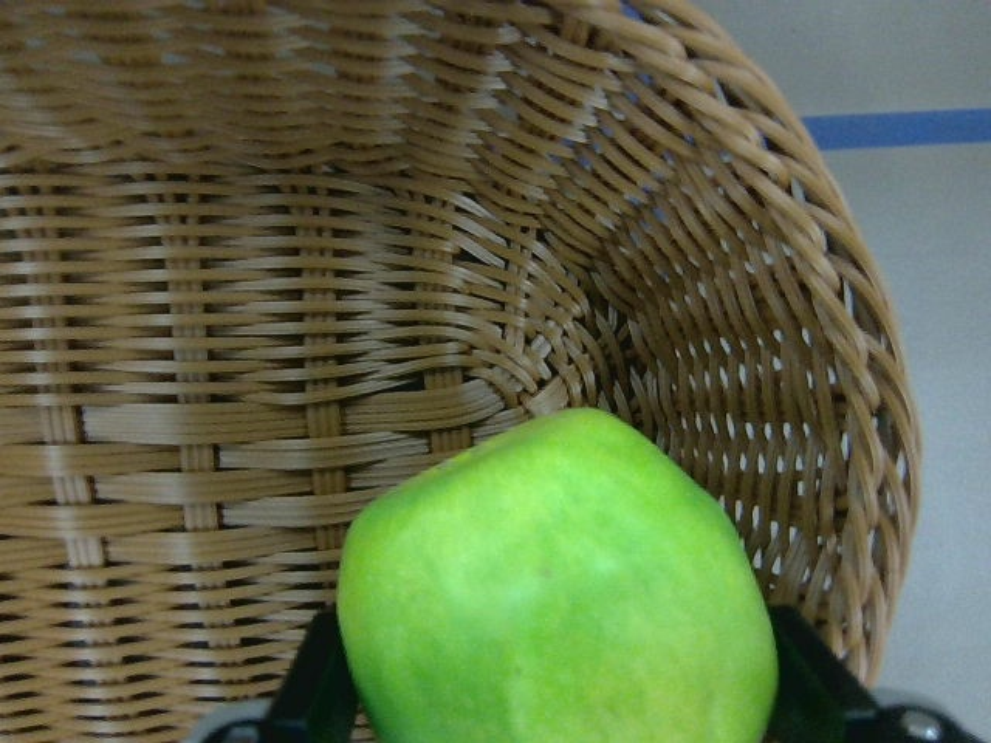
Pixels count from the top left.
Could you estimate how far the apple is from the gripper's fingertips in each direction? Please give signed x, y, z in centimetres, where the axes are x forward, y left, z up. (-3.6, 0.3, 2.0)
